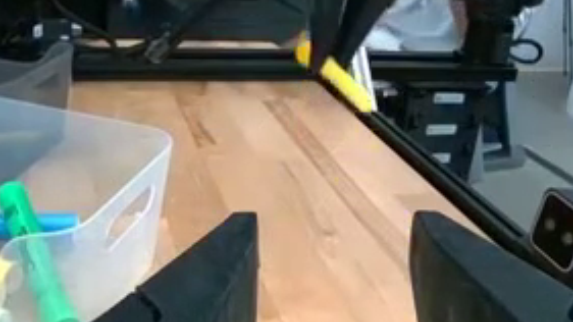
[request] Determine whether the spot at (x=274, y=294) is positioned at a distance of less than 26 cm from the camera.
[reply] No
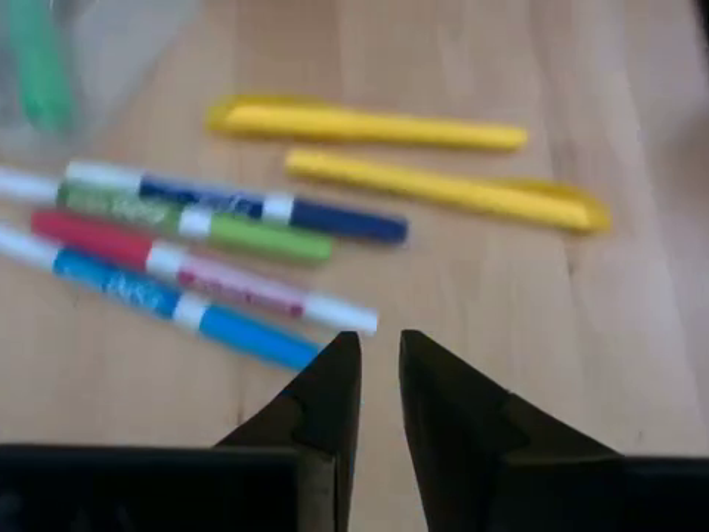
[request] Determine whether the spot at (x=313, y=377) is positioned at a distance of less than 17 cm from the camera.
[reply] Yes
